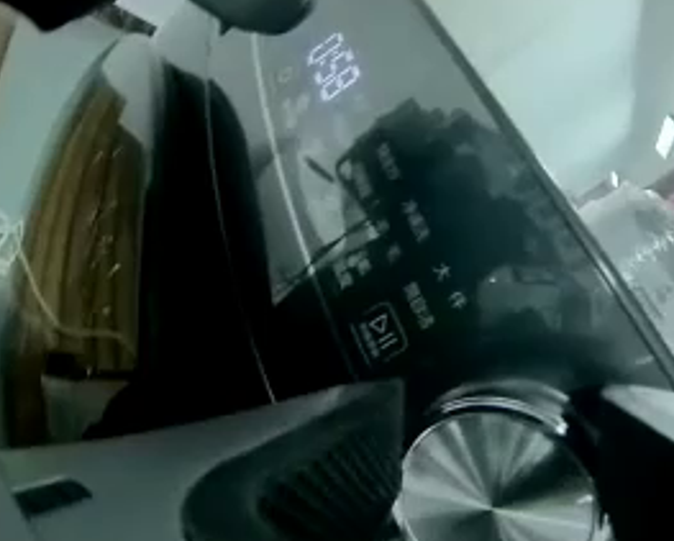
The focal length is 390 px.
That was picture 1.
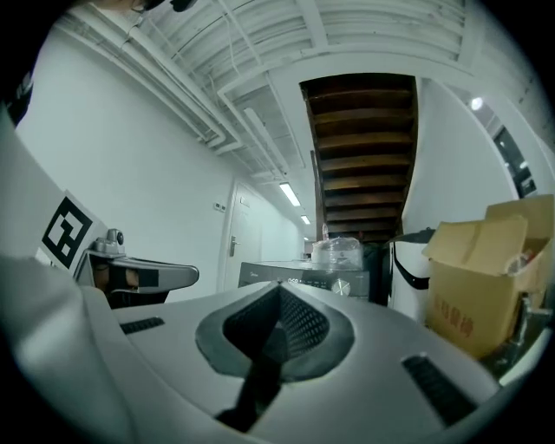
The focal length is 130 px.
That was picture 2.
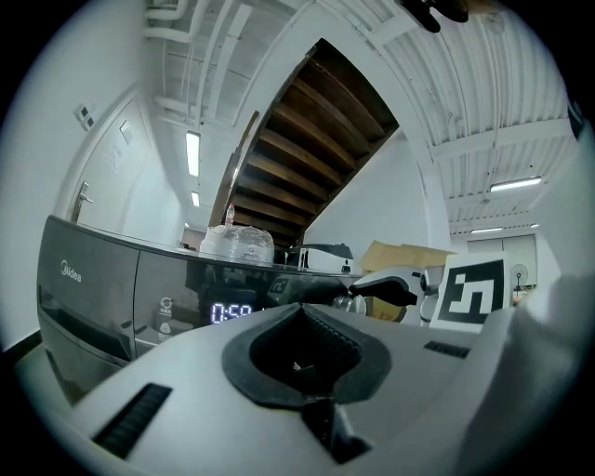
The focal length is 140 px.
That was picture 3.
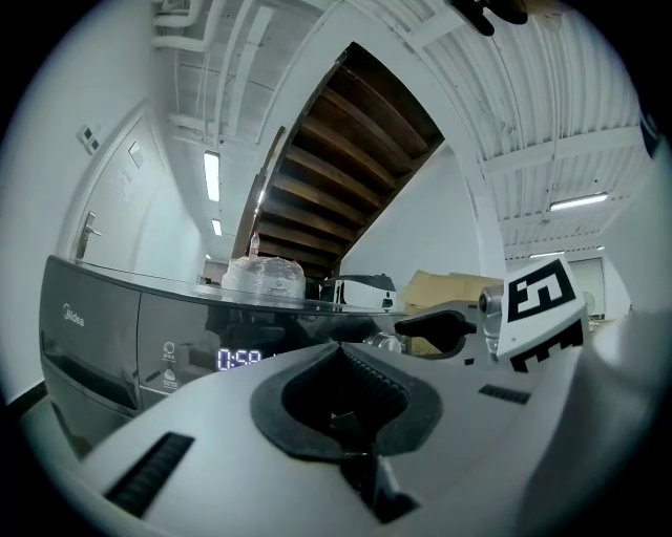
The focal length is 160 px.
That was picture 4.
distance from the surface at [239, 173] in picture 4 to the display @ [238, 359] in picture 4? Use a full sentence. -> As the crow flies, the surface at [239, 173] in picture 4 to the display @ [238, 359] in picture 4 is 277.4 centimeters.
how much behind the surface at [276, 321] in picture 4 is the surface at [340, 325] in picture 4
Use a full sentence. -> Along the viewing axis, the surface at [340, 325] in picture 4 lies beyond the surface at [276, 321] in picture 4 by 3.7 centimeters.
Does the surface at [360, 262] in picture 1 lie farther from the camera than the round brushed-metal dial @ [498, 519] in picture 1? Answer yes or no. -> Yes.
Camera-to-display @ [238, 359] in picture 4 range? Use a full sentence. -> The z-distance from the camera to the display @ [238, 359] in picture 4 is 11.5 centimeters.
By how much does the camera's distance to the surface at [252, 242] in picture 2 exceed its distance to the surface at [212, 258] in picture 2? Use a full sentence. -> How much farther the surface at [252, 242] in picture 2 is than the surface at [212, 258] in picture 2 from the camera: 87.2 centimeters.
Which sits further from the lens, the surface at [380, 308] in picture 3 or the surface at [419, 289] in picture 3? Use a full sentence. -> Of the surface at [419, 289] in picture 3 and the surface at [380, 308] in picture 3, the one sitting further away is the surface at [380, 308] in picture 3.
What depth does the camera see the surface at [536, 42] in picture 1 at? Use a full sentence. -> The camera is separated from the surface at [536, 42] in picture 1 by 183.3 centimeters.
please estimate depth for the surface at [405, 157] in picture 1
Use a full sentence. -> Along the camera's viewing axis, the surface at [405, 157] in picture 1 is 13.7 centimeters out.
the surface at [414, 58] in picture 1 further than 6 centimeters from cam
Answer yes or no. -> Yes.
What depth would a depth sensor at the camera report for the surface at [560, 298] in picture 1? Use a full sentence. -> From the lens, the surface at [560, 298] in picture 1 is about 10.1 centimeters away.
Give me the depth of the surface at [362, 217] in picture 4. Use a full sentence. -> The distance from the camera to the surface at [362, 217] in picture 4 is 187.3 centimeters.
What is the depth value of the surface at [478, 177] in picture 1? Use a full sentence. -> The scene depth at the surface at [478, 177] in picture 1 is 12.0 centimeters.
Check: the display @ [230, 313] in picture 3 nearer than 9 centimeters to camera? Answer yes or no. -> No.
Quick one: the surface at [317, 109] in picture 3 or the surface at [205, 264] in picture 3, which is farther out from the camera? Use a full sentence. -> In terms of distance to the camera, between the surface at [205, 264] in picture 3 and the surface at [317, 109] in picture 3 the larger belongs to the surface at [317, 109] in picture 3.
